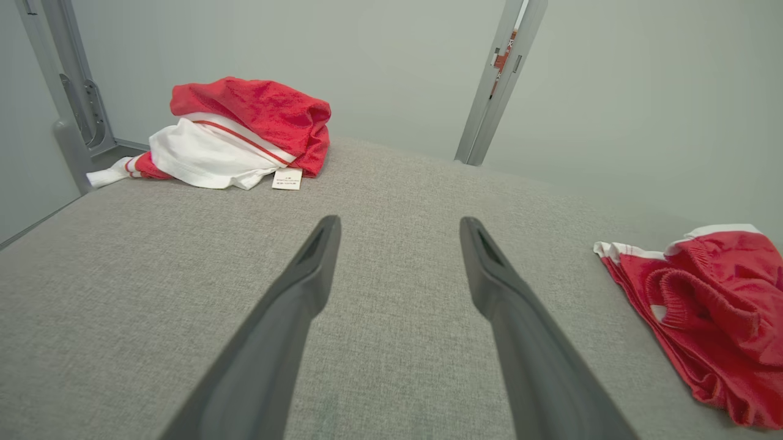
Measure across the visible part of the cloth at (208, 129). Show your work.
True size ≈ 9.9 cm
Endpoints: (208, 188), (209, 84)
Size in the image = √((209 − 208)² + (188 − 84)²) = 104 px
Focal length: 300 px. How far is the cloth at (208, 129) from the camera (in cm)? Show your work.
Depth = focal length × true size / size in the image = 300 × 9.9 / 104 = 28.6 cm
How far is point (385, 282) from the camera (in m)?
0.222
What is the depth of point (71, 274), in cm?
18.9
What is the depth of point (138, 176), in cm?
28.5
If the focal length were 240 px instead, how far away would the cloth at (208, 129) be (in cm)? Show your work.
Depth = focal length × true size / size in the image = 240 × 9.9 / 104 = 22.8 cm
